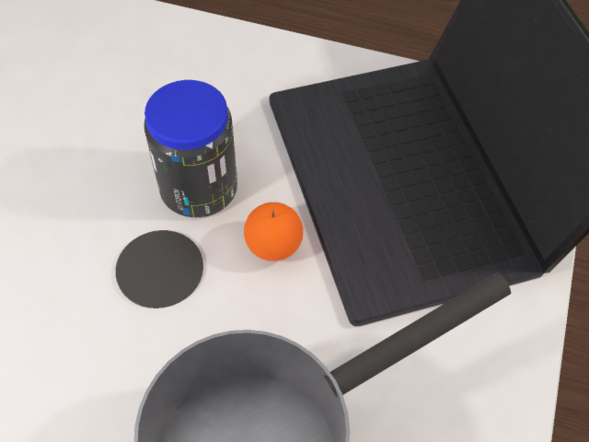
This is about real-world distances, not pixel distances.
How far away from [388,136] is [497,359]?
11.00 inches

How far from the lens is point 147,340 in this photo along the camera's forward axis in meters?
0.733

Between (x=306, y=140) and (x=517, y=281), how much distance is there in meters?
0.278

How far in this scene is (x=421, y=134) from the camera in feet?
2.817

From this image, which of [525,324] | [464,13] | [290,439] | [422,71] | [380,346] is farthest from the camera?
[422,71]

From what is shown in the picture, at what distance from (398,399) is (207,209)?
0.276m

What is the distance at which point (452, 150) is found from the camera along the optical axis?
2.779 feet

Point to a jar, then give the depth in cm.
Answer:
(191, 147), 70.8 cm

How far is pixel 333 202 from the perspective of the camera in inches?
31.83

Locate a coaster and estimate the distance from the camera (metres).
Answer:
(159, 269), 0.771 metres

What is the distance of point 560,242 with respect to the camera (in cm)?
73.8

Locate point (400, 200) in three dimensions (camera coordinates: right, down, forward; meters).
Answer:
(0.115, -0.022, 0.809)

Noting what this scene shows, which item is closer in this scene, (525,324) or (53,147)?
(525,324)

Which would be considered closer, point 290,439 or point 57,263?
point 290,439

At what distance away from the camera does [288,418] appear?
2.258 feet

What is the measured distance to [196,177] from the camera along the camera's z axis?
29.23 inches

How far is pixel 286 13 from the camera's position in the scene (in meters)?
2.076

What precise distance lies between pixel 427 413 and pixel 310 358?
0.144m

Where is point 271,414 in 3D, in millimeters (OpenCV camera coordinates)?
(-21, 178, 690)
